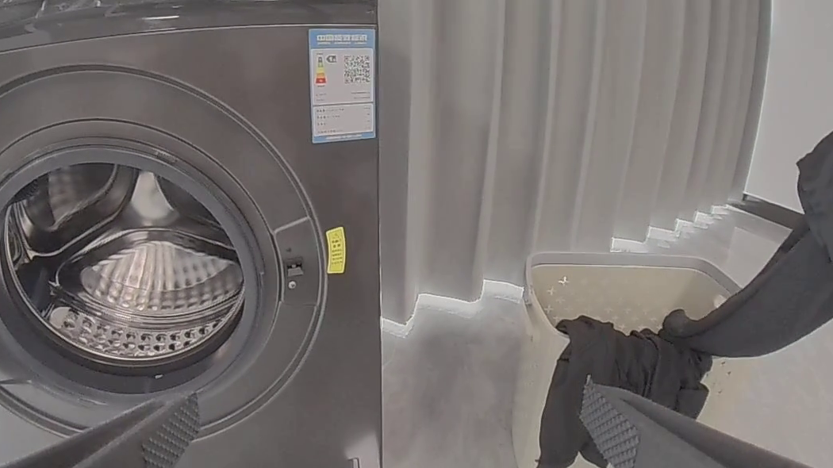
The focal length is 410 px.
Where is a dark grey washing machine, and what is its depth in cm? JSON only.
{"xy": [109, 114], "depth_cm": 32.8}
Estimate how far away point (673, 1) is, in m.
1.11
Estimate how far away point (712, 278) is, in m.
0.61
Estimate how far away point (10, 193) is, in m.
0.31
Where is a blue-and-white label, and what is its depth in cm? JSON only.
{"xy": [343, 55], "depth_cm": 38.2}
